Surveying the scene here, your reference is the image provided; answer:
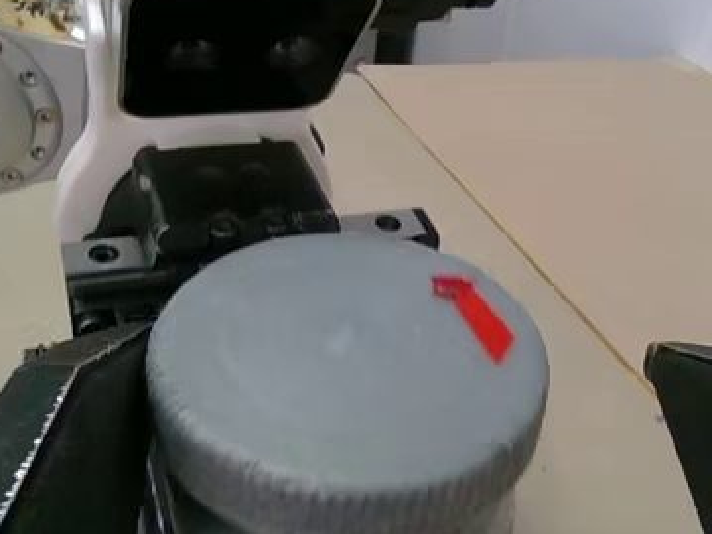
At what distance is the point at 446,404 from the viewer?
0.09 metres

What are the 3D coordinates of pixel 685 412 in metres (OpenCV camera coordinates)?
(0.039, 0.017, 0.091)

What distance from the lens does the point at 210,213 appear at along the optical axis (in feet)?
0.48

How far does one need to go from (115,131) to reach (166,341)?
7.1 centimetres

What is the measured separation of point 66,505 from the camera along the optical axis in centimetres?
6.6

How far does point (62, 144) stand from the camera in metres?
0.23

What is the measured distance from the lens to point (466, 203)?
544 millimetres

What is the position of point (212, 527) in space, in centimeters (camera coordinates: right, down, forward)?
(-1.6, 2.9, 8.5)

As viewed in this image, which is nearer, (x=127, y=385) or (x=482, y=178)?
(x=127, y=385)

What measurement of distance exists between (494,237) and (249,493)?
442 mm

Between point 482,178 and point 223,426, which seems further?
point 482,178

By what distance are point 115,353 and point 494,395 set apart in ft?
0.14

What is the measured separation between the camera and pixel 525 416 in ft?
0.29

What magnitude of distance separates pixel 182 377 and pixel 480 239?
428mm

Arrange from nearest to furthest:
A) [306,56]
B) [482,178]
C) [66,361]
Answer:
[66,361] → [306,56] → [482,178]

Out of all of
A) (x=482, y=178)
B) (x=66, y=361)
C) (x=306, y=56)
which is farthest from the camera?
(x=482, y=178)

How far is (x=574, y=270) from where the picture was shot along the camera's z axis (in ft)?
1.57

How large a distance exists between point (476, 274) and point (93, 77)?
0.272 feet

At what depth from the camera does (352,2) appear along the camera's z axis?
13.1cm

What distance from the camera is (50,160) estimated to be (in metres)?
0.23

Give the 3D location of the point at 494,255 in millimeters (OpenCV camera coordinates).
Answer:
(86, -7, 486)

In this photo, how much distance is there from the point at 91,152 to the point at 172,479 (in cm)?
8.8
